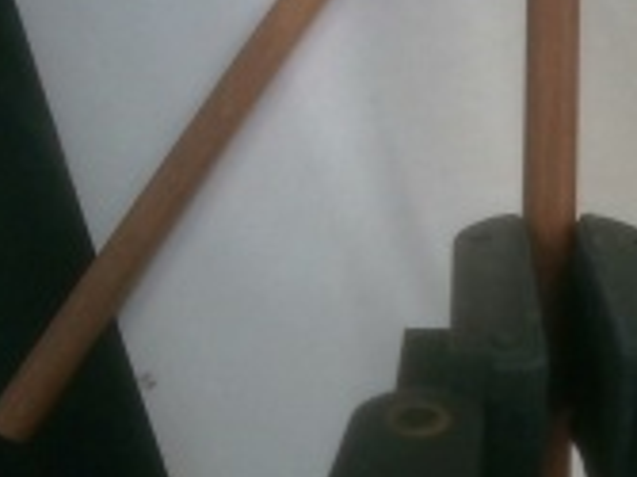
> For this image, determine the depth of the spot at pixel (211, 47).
roughly 16.7cm
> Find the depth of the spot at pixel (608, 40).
roughly 15.7cm
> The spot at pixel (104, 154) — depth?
roughly 16.8cm
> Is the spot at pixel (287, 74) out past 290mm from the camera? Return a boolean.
false
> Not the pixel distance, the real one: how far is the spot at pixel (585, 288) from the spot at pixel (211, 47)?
roughly 10.6cm
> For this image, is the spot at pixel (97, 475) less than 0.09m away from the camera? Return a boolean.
false
